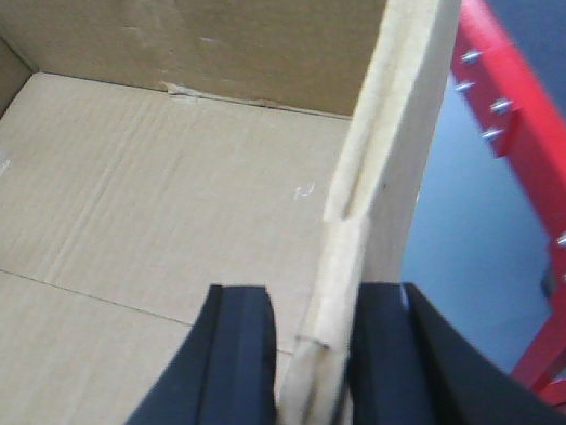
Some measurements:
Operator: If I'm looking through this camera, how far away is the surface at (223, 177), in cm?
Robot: about 34.0 cm
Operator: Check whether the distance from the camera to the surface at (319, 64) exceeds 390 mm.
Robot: nope
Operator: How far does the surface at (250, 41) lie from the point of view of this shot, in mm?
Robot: about 294 mm
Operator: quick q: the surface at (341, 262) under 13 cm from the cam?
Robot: yep
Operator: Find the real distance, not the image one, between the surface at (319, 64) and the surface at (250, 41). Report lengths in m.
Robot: about 0.041 m
